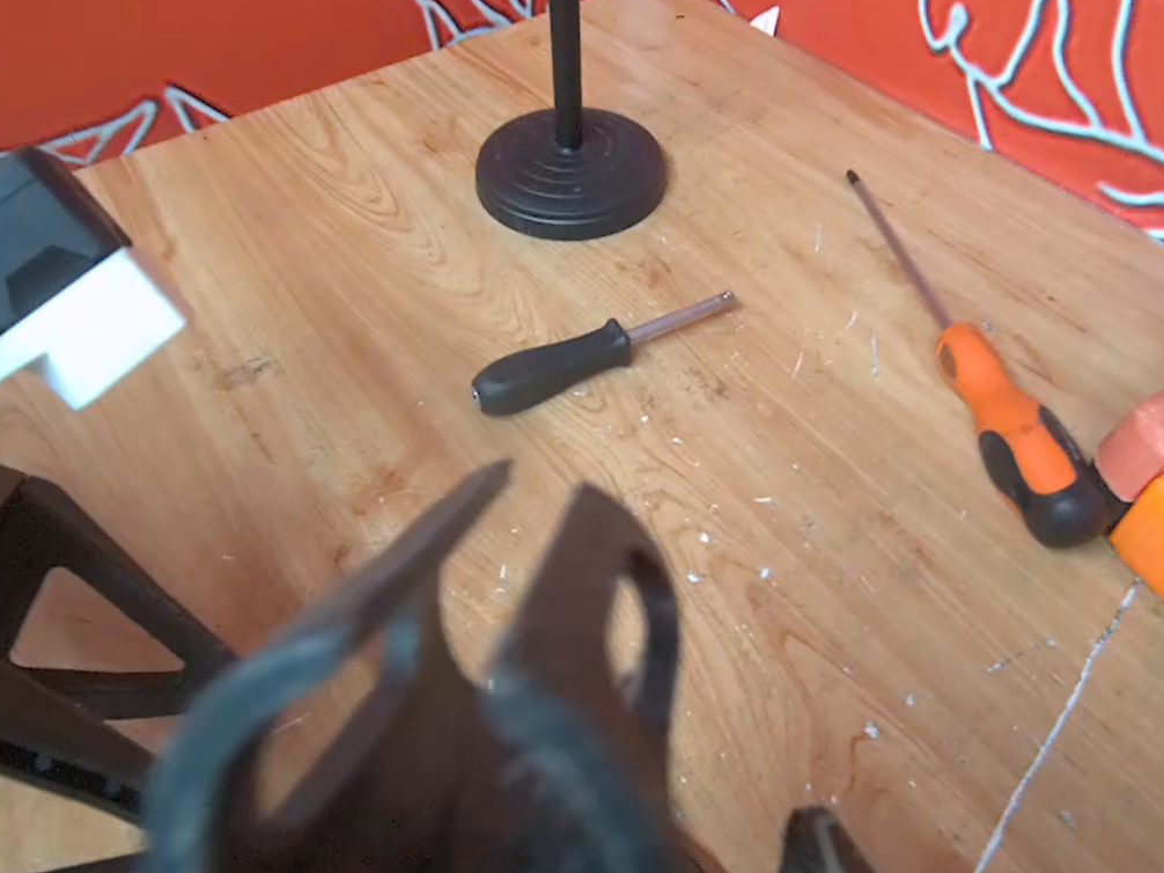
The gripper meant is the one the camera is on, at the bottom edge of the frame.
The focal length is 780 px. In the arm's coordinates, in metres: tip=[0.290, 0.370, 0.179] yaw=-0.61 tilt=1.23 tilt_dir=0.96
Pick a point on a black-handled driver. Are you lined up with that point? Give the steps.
Black-handled driver: pixel (560, 367)
Spot straight below the gripper: (620, 856)
Error right in the image ~ -0.028 m
Error up in the image ~ 0.235 m
Image right, in the arm's axes = (cos(yaw), sin(yaw)) = (cos(-0.61), sin(-0.61)) = (0.820, -0.573)
Image up, in the arm's axes = (-sin(yaw), cos(yaw)) = (0.573, 0.820)
Move = error right * image right + error up * image up = -0.028 * (0.820, -0.573) + 0.235 * (0.573, 0.820) = (0.112, 0.209) m
Target = tip + move = (0.290, 0.370) + (0.112, 0.209) = (0.402, 0.579) m
Length of the move = sqrt(0.112**2 + 0.209**2) = 0.237 m
Lined up (within 0.02 m)? 0.237 >= 0.02, so no
